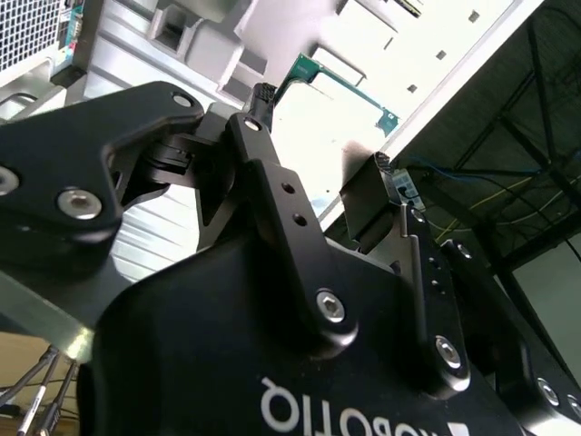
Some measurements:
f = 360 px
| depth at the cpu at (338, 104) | 14.9 cm |
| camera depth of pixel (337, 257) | 9.4 cm |
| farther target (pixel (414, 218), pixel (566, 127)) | Pixel (566, 127) |
